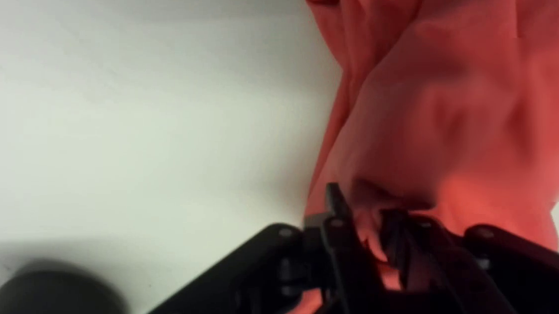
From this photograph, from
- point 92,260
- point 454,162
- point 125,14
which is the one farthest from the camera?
point 92,260

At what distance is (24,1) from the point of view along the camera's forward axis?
0.645 ft

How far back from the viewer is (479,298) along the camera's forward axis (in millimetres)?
82

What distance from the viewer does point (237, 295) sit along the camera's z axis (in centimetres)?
9.3

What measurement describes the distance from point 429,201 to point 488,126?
1.61 inches

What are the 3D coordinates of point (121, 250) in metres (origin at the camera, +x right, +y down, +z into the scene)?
(-0.123, 0.073, 0.287)

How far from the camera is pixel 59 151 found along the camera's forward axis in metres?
0.243

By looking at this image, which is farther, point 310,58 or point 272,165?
point 272,165

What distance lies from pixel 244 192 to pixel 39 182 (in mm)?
141

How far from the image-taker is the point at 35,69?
215mm

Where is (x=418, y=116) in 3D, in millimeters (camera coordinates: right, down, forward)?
(55, -16, 144)

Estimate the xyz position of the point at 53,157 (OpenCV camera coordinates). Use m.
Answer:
(-0.149, 0.000, 0.245)

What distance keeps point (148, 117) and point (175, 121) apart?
0.055 ft

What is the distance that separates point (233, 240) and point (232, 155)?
7.5 centimetres

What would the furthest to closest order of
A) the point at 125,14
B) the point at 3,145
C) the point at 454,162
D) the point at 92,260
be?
the point at 92,260 → the point at 3,145 → the point at 125,14 → the point at 454,162

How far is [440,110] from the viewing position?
14.4 centimetres

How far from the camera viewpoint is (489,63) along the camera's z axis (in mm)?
147

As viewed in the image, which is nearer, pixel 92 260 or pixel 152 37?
pixel 152 37

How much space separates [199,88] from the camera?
217mm

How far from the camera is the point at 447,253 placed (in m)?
0.101

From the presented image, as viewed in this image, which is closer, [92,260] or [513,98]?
[513,98]

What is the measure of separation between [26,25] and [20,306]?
194 mm

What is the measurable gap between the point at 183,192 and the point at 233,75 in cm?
9.3
